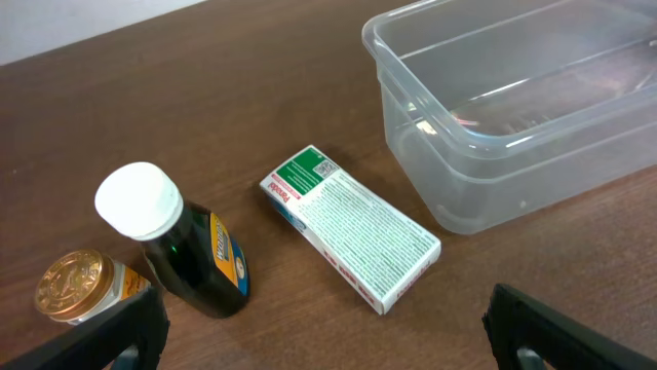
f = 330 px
1. Next target the white cap at (138, 194): what gripper-frame move gets the fingertips there?
7.9 centimetres to the left, 0.8 centimetres up and 5.1 centimetres forward to get there.
2. how far do the fingers have to go forward to get to the container at (87, 282)
The container at (87, 282): 7.0 centimetres.
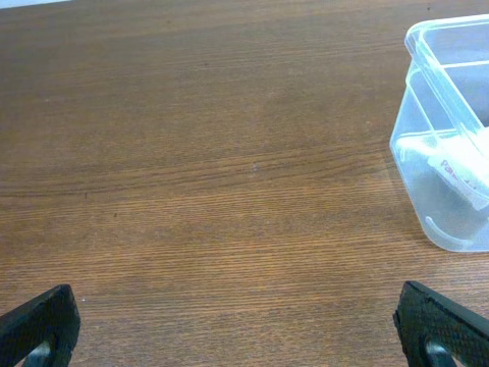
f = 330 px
3. Next target the container at (487, 72): what gripper-frame move gets the fingertips there?
17.8 centimetres to the right, 4.1 centimetres up and 17.8 centimetres forward to get there.
